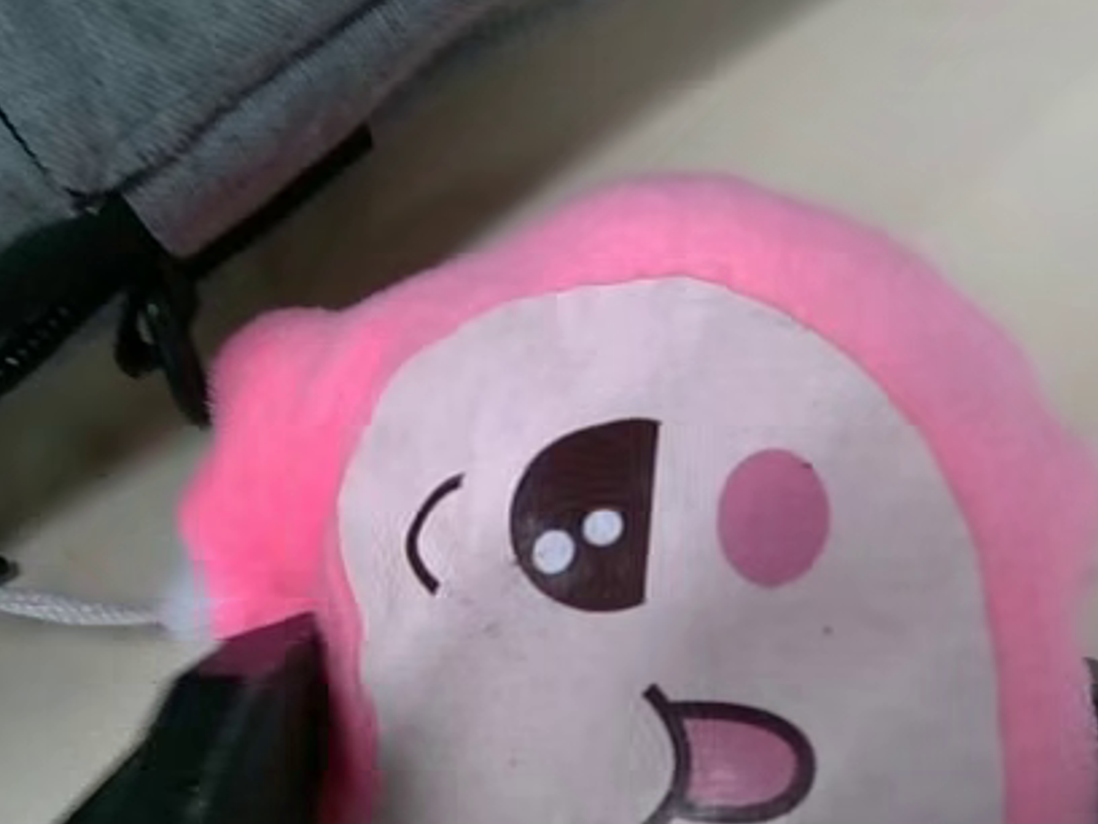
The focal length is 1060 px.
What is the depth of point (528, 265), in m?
0.090
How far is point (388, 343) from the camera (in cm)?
9.4
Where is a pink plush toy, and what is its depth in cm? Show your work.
Location: (684, 529)
Endpoints: (335, 689), (1085, 689)
Span in pixels = 1085 - 335 = 750 px
True span ≈ 5.6 cm
Distance from the camera = focal length × true span / span in pixels = 1060 × 5.6 / 750 = 7.9 cm
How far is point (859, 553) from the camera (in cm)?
7.2
